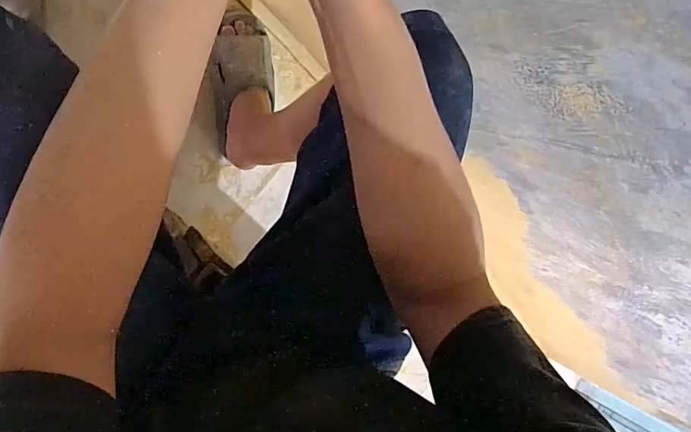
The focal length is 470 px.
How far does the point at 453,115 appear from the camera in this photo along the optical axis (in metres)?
0.380

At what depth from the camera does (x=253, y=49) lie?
0.710m

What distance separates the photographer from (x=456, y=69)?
0.373 metres

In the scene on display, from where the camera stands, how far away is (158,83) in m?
0.191

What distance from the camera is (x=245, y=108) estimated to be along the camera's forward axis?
27.57 inches

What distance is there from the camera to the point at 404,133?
294 mm

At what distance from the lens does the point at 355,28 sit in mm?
254

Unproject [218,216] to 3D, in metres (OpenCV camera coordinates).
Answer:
(-0.233, 0.002, 0.842)

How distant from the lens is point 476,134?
28.32 inches

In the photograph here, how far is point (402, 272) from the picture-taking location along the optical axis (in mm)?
359
